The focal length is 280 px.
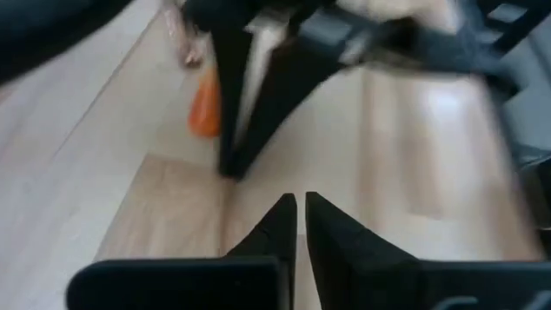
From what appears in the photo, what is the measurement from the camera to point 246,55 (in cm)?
13.1

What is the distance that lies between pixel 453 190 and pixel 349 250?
0.148m

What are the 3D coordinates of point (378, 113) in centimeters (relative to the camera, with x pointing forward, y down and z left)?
(20.0, -3.0, -7.3)

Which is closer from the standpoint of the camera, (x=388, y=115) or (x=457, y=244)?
(x=457, y=244)

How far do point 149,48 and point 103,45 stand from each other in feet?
0.096

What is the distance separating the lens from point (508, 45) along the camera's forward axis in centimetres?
49.0

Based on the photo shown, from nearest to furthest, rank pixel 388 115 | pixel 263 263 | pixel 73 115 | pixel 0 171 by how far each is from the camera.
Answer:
pixel 263 263 < pixel 0 171 < pixel 73 115 < pixel 388 115

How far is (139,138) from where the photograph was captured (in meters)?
0.160

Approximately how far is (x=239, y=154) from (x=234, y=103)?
26mm

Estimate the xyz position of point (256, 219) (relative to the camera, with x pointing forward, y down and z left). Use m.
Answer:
(0.147, 0.034, 0.010)

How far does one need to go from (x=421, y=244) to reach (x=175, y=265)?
155 mm

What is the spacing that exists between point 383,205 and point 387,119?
67 millimetres

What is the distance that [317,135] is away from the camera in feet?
0.594

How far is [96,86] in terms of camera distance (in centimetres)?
17.4

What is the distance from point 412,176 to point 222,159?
4.65 inches

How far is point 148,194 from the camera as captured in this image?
144 mm

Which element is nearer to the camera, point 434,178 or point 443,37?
point 443,37

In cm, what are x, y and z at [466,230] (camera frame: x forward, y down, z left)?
(16.2, 4.4, -11.2)

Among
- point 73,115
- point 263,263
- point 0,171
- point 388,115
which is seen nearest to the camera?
point 263,263

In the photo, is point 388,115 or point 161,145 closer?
point 161,145

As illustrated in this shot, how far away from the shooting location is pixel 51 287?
0.386 feet

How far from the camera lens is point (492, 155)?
7.71 inches

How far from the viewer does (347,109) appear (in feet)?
0.646
